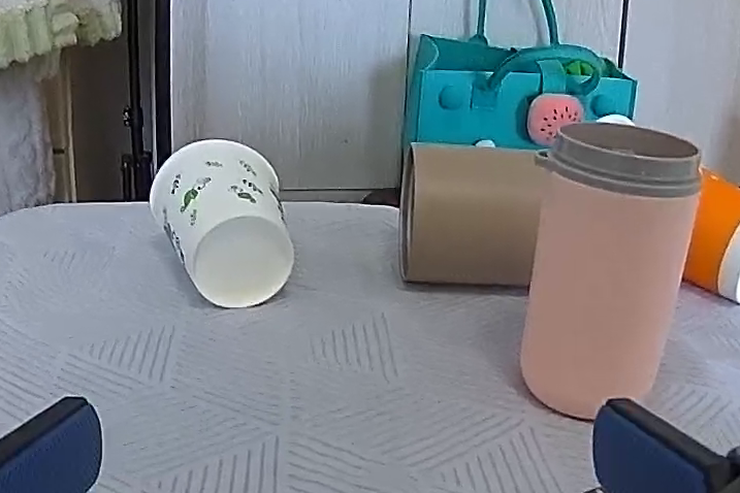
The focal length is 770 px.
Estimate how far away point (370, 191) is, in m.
1.155
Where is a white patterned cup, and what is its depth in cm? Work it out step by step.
Position in the image: (227, 224)
Edge pixels: (176, 251), (279, 193)
Size in pixels = sqrt((279 - 176)^2 + (251 - 193)^2) = 118 px
Physical size: about 6.1 cm
Depth = focal length * physical size / size in pixels = 770 * 6.1 / 118 = 39.8 cm
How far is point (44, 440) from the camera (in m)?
0.114
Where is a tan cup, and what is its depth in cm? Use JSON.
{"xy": [470, 214], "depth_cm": 38.8}
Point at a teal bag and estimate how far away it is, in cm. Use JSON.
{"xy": [511, 95], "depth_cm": 92.4}
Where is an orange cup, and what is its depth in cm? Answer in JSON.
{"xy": [733, 244], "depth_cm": 39.3}
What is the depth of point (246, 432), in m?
0.284
